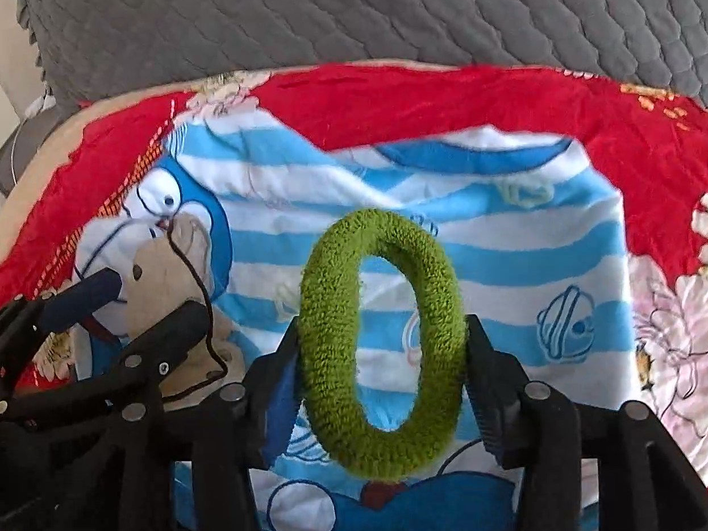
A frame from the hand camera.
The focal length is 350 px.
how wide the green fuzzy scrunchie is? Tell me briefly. Looks like 5.0 cm.
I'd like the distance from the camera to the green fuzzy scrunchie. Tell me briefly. Approximately 8.5 cm.
